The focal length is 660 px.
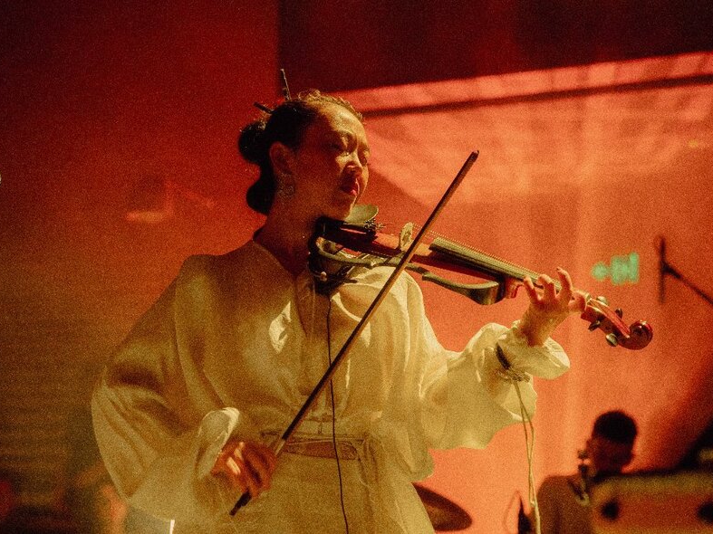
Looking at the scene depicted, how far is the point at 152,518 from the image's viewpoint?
210 cm

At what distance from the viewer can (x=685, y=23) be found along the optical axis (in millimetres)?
2187

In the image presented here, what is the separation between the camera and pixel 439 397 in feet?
4.69

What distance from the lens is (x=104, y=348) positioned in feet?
7.52

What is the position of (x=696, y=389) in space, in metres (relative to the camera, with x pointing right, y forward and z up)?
(1.09, 2.12, -0.39)

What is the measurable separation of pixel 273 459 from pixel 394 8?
74.2 inches

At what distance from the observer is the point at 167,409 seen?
1390 mm

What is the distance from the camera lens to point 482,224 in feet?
7.62

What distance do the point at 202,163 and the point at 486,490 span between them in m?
1.53

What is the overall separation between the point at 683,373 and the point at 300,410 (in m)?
1.47

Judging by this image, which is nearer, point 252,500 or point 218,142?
point 252,500

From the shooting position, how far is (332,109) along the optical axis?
156cm

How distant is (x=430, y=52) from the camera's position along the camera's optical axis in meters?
2.43

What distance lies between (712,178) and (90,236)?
81.7 inches

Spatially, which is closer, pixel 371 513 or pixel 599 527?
pixel 371 513

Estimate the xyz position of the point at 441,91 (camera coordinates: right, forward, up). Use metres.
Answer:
(0.31, 2.42, 0.64)

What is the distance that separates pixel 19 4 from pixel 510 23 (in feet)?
5.54

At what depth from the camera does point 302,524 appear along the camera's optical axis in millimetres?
1315

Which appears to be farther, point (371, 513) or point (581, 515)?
point (581, 515)

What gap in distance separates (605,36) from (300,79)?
112 cm

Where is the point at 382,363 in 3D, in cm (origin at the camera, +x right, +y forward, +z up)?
(6, 144, -21)
